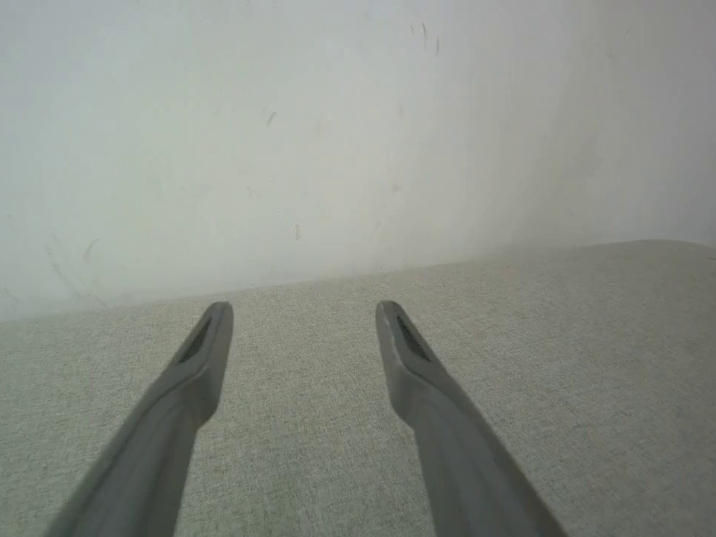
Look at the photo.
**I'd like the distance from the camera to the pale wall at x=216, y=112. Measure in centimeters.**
34.3 centimeters

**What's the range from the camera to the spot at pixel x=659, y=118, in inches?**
22.6 inches

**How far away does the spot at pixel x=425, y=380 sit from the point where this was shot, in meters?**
0.074 meters

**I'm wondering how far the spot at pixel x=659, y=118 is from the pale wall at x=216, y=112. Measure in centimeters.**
63.5 centimeters

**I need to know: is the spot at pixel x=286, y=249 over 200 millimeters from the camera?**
yes

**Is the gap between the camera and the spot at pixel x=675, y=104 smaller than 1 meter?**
yes

